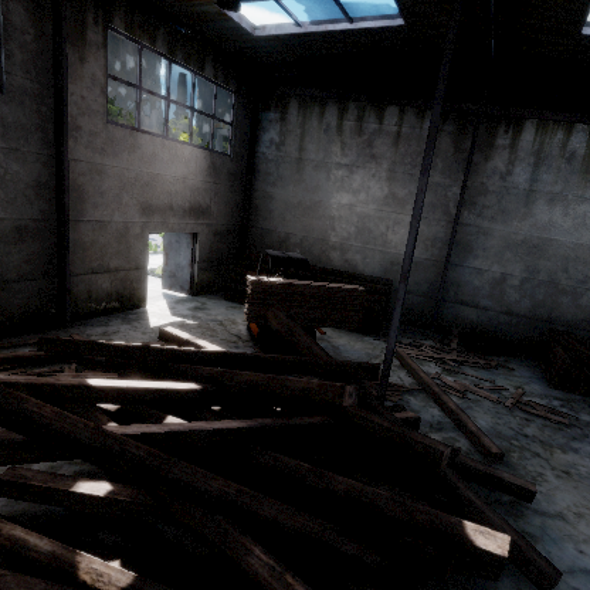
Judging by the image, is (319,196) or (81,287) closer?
(81,287)

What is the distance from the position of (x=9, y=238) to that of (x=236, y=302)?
24.1 feet

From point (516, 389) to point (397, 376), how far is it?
321 centimetres

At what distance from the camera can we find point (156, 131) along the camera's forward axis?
54.1 metres

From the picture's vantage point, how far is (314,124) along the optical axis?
660 inches

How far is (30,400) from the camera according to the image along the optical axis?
4150 mm

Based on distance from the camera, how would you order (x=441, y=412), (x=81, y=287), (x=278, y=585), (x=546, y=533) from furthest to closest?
(x=81, y=287) → (x=441, y=412) → (x=546, y=533) → (x=278, y=585)

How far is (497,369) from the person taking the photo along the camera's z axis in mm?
12419

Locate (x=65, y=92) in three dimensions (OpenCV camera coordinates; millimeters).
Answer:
(-4680, -4135, 10544)

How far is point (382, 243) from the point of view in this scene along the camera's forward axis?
16.3 meters

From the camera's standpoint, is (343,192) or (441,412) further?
(343,192)

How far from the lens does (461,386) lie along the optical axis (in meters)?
10.7

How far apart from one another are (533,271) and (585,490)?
9065 millimetres

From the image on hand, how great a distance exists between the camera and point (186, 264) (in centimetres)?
1632

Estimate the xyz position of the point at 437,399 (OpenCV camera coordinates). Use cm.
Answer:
(314, 229, 944)

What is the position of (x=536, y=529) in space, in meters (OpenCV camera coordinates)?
(3.33, 3.23, 5.62)

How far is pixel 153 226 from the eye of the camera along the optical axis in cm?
1396

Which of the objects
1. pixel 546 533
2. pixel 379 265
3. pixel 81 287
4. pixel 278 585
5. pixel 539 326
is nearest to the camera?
pixel 278 585

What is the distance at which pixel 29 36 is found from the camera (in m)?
9.96

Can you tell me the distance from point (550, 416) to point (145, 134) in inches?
488

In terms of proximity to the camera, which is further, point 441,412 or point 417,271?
point 417,271

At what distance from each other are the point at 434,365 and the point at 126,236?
9.12 metres

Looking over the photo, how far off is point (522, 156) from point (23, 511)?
15.1m
